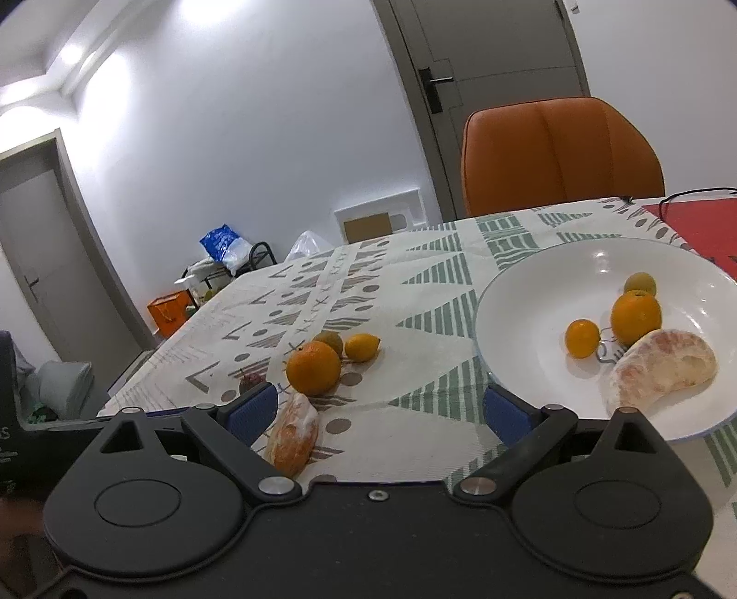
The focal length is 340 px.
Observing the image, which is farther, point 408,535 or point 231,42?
point 231,42

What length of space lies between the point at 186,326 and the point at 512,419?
522 mm

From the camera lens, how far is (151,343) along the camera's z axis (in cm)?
239.4

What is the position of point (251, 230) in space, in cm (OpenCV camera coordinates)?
(-76.9, -44.6, 195.6)

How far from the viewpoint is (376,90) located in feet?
4.700

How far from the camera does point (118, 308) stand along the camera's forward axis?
7.279 feet

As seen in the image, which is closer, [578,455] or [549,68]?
[578,455]

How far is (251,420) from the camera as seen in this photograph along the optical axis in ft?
0.346

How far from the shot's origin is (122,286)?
86.68 inches

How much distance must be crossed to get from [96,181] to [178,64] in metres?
1.262

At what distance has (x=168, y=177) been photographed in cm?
185.1

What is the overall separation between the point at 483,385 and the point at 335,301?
8.54 inches

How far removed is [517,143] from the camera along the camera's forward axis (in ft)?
2.085

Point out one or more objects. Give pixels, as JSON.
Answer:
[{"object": "dark red apple", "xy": [251, 381]}]

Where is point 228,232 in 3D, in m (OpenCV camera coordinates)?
(-0.915, -0.437, 1.929)

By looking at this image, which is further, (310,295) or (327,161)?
(327,161)

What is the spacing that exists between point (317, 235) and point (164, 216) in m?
1.172

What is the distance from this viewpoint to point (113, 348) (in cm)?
213.7
